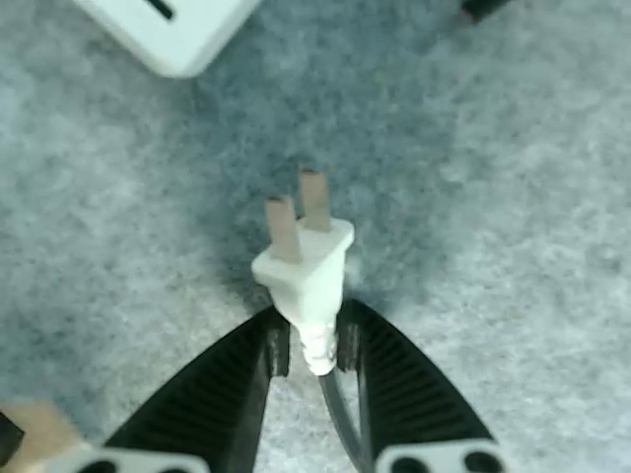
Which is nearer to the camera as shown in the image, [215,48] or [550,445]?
[215,48]

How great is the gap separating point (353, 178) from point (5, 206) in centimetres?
7.7

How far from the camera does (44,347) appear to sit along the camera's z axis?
0.383 ft

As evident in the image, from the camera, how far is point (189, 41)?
78 millimetres

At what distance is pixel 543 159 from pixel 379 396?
55 millimetres

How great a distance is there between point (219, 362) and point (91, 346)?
0.139 ft

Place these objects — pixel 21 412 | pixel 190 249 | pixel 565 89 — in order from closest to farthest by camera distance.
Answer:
pixel 565 89 < pixel 190 249 < pixel 21 412

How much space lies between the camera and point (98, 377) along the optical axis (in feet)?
0.394

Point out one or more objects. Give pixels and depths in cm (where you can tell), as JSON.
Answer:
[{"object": "white rectangular outlet socket block", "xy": [169, 30], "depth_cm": 7.7}, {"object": "white two-prong plug", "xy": [304, 271]}]

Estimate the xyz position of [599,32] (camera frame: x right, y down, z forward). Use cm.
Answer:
(4.4, -3.3, 7.2)

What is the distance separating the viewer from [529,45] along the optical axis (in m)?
0.074

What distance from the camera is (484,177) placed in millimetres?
85

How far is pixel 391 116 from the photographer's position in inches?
3.19

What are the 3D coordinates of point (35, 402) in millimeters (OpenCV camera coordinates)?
(-83, 47, 127)

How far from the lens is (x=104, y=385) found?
0.121 meters

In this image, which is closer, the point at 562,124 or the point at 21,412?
the point at 562,124

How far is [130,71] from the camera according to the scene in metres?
0.082
